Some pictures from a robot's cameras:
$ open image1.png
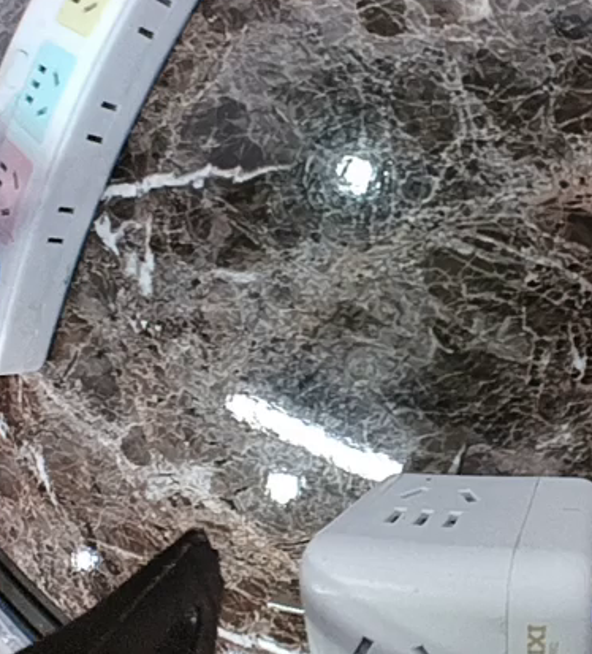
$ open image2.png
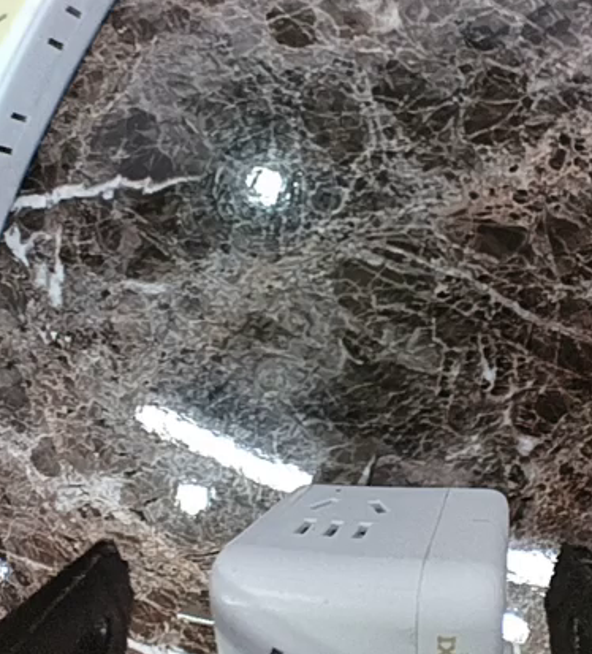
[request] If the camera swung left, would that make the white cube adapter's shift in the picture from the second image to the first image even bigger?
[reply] yes
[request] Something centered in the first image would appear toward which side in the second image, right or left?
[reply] left
